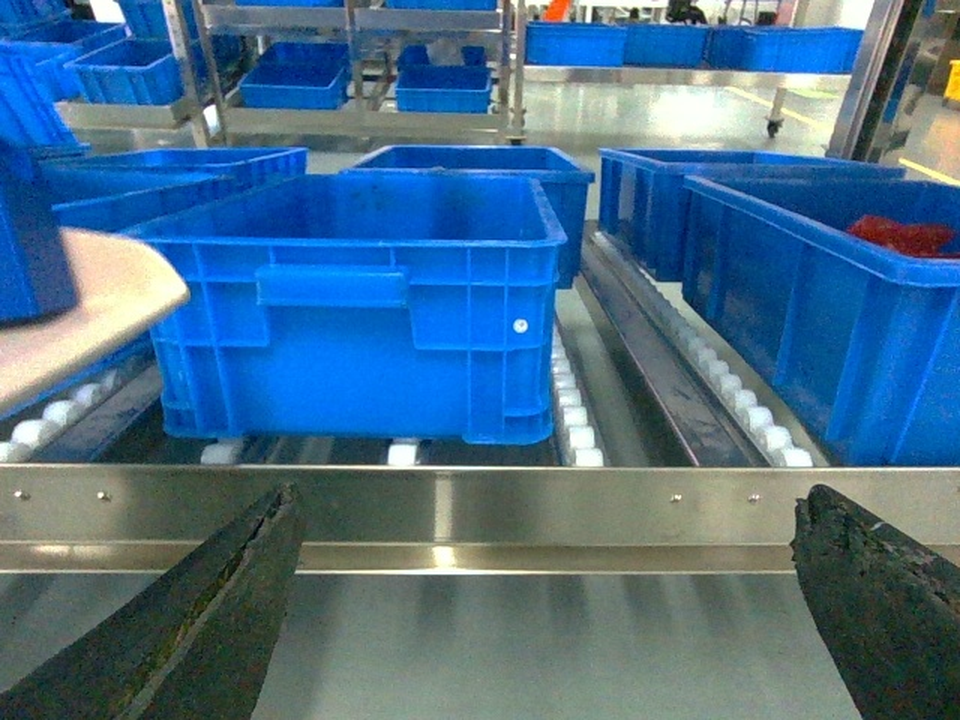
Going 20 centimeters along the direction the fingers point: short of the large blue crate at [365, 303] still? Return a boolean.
True
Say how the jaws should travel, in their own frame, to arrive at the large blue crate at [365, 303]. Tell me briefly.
Shift 9.9 centimeters left, 9.2 centimeters down and 29.7 centimeters forward.
